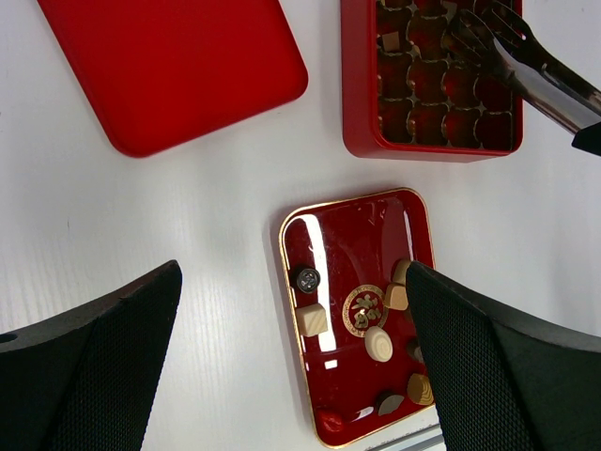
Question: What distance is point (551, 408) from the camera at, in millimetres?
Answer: Looks like 66 millimetres.

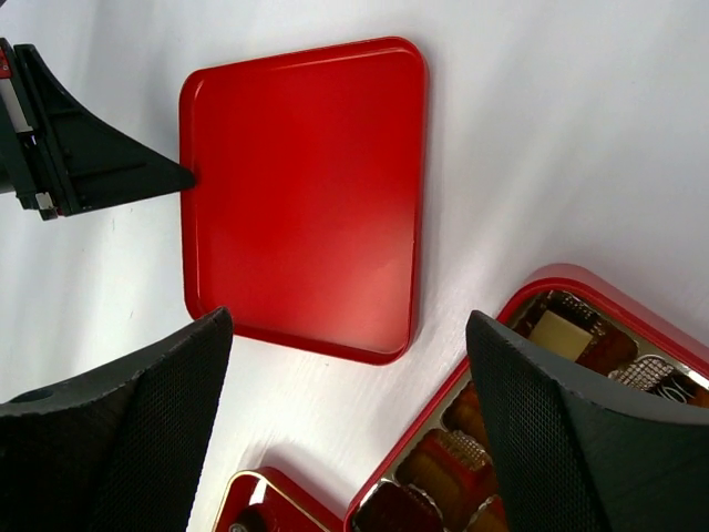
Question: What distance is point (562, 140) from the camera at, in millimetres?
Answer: Looks like 209 millimetres.

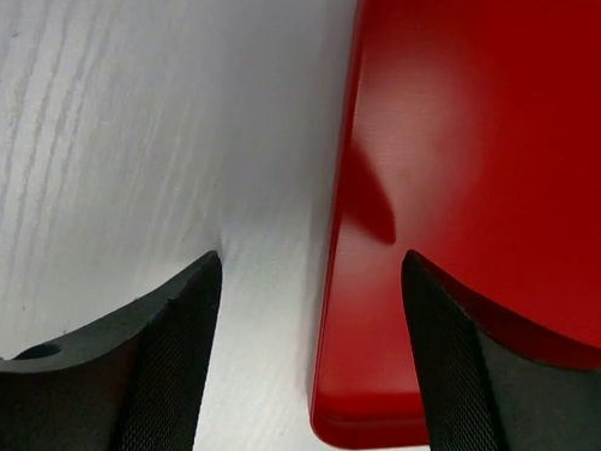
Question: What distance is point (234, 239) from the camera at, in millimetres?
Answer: Looks like 153 millimetres.

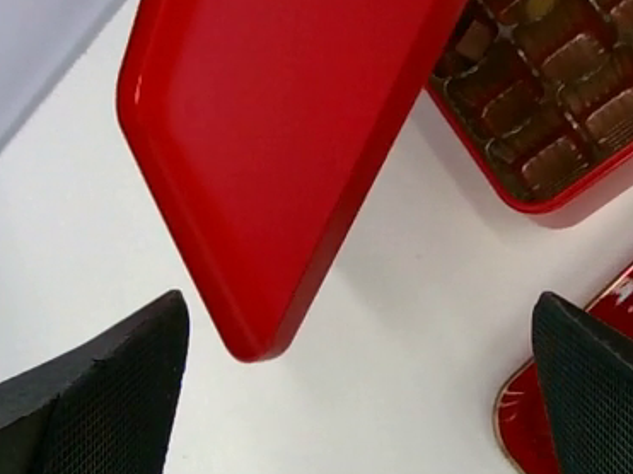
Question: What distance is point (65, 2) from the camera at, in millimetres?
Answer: Looks like 579 millimetres.

